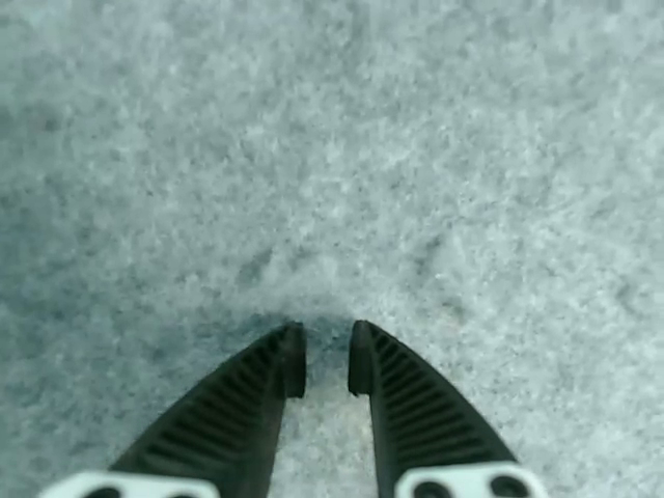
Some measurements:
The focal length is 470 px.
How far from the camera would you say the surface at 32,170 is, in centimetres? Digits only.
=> 11.3
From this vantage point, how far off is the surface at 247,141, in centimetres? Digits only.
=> 11.8
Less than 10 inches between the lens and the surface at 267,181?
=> Yes.
